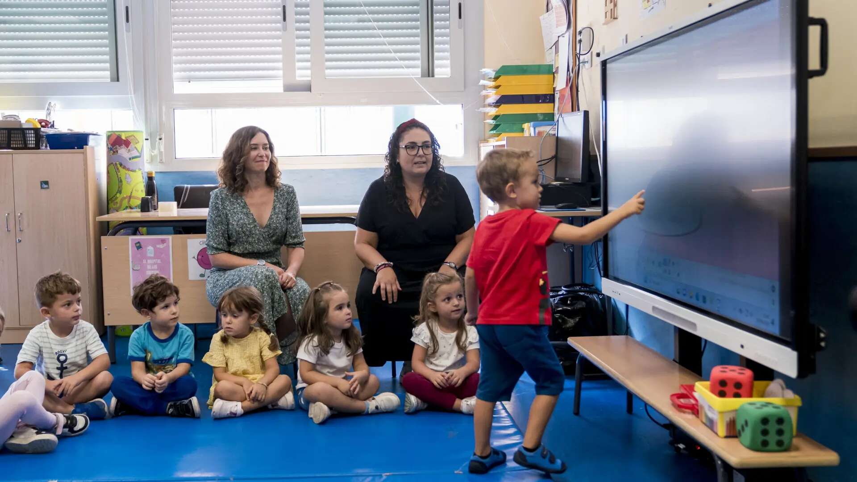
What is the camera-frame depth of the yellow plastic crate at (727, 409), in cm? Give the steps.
Edges: (697, 405), (801, 403)
Real size across the line of sight ≈ 23.1 cm
Size in the image = √((801 − 697)² + (405 − 403)²) = 104 px
Focal length ≈ 760 px
Distance = focal length × real size / size in the image = 760 × 23.1 / 104 = 168.8 cm
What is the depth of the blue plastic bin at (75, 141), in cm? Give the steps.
Edges: (45, 140), (99, 140)
Real size across the line of sight ≈ 30.1 cm
Size in the image = 99 − 45 = 54 px
Distance = focal length × real size / size in the image = 760 × 30.1 / 54 = 423.6 cm
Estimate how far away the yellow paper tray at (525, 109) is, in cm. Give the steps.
Edges: (489, 112), (554, 109)
Real size across the line of sight ≈ 36.6 cm
Size in the image = √((554 − 489)² + (112 − 109)²) = 65 px
Distance = focal length × real size / size in the image = 760 × 36.6 / 65 = 427.9 cm
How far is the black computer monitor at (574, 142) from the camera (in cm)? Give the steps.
Edges: (573, 111), (572, 182)
Real size across the line of sight ≈ 33.5 cm
Size in the image = √((573 − 572)² + (182 − 111)²) = 71 px
Distance = focal length × real size / size in the image = 760 × 33.5 / 71 = 358.6 cm
